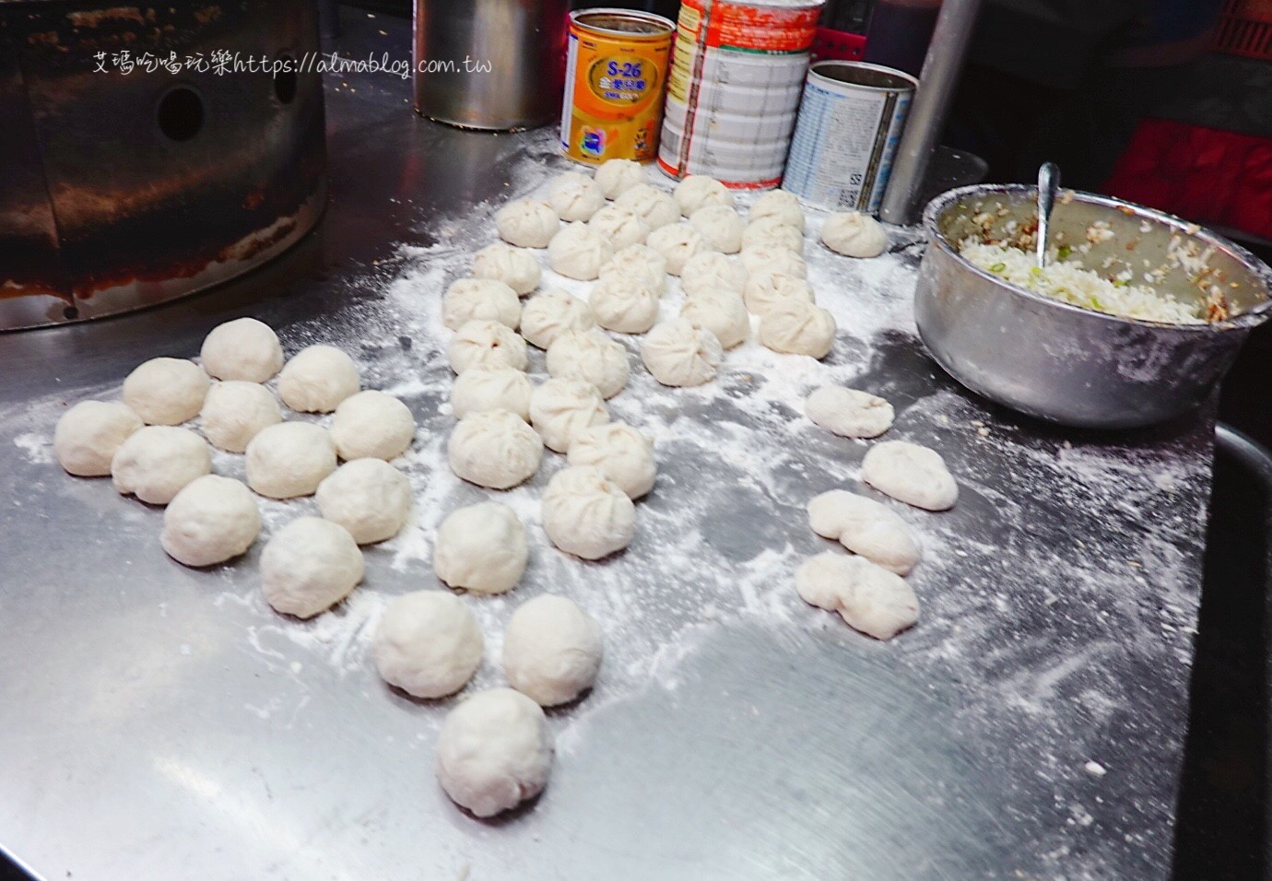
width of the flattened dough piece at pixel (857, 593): 1.6 inches
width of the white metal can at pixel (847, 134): 4.1 inches
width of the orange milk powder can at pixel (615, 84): 4.1 inches
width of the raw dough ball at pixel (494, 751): 2.5 inches
